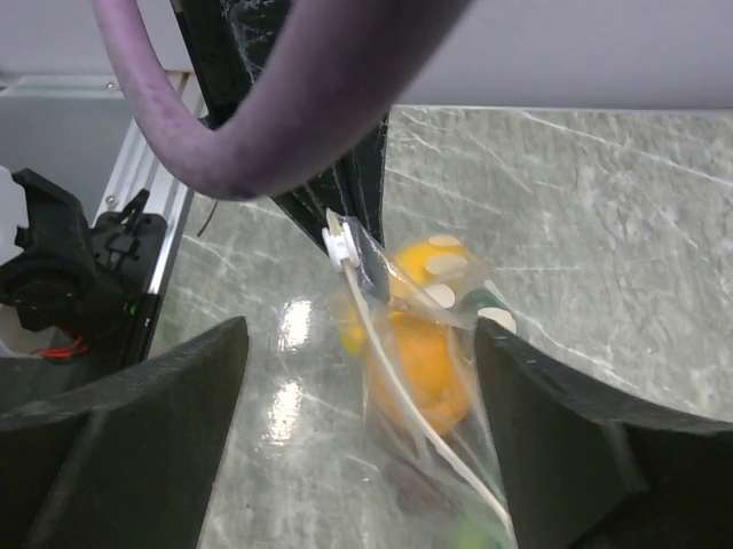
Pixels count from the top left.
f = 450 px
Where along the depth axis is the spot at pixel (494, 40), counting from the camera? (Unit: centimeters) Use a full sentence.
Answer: The spot at pixel (494, 40) is at a depth of 45.5cm.
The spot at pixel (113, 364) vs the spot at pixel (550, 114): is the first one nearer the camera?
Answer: Yes.
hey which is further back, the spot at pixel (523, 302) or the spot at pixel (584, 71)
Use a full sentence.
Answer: Looking at the spot at pixel (523, 302) and the spot at pixel (584, 71), the one further back is the spot at pixel (584, 71).
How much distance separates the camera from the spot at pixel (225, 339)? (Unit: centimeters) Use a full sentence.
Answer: The estimated depth of the spot at pixel (225, 339) from the camera is 12.5cm.
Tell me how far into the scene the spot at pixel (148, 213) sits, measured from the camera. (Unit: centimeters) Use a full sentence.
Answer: The z-distance from the camera to the spot at pixel (148, 213) is 44.9cm.
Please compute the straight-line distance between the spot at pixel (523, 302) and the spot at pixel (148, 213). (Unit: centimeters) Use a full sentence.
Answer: Measured point to point, the spot at pixel (523, 302) and the spot at pixel (148, 213) are 37.3cm apart.
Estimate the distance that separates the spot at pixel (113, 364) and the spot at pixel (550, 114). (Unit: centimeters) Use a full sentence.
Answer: The 3D distance between the spot at pixel (113, 364) and the spot at pixel (550, 114) comes to 49.4cm.
